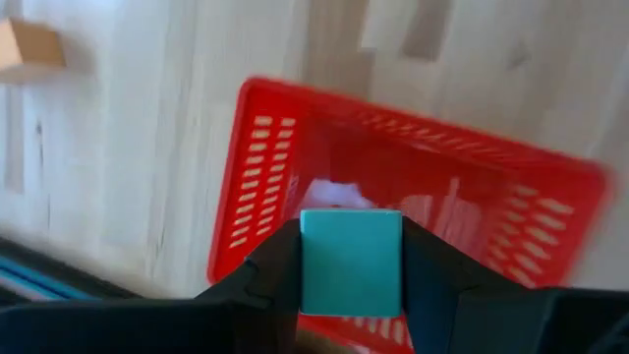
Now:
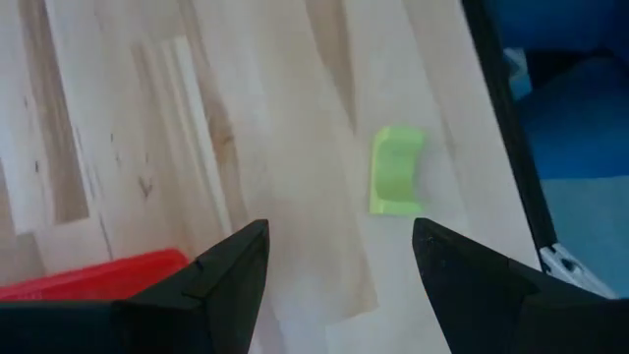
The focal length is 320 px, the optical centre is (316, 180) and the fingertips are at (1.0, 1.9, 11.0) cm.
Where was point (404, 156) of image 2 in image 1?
out of view
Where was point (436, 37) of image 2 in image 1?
out of view
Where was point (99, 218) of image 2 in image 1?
[444, 68]
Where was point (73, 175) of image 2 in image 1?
[440, 9]
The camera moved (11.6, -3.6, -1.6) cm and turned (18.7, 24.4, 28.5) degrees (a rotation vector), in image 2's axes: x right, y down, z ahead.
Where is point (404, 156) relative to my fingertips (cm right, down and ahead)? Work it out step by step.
Same point in image 1: out of view, so can't triangulate
Depth by eye ~ 23.7 cm
Right of the camera = (x - centre x) * depth / focal length = (404 - 316) * 23.7 / 320 = 6.5 cm
Down from the camera = (y - centre y) * depth / focal length = (156 - 180) * 23.7 / 320 = -1.8 cm
From the fingertips = (right, down, depth) - fingertips = (6.5, -1.8, 23.7) - (1.0, 1.9, 11.0) = (5.5, -3.7, 12.7) cm
If I closed now, would that point be between the fingertips? no
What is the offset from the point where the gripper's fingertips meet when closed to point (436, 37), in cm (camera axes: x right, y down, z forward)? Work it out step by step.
Same point in image 1: out of view, so can't triangulate
Depth by eye ~ 26.5 cm
Right of the camera ~ 10.1 cm
Down from the camera ~ -11.9 cm
From the fingertips = (right, down, depth) - fingertips = (10.1, -11.9, 26.5) - (1.0, 1.9, 11.0) = (9.1, -13.8, 15.5) cm
If I closed now, would that point be between the fingertips? no
